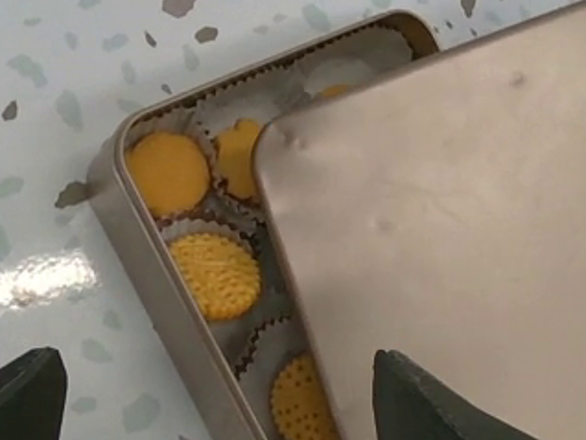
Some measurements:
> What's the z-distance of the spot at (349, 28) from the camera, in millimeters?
372 mm.
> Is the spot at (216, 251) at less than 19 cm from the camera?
No.
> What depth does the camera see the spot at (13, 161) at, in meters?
0.321 m.
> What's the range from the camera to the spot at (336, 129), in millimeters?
298 mm.
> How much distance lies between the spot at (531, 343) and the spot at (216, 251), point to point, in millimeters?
140 mm.
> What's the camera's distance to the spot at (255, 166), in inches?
11.8 in.
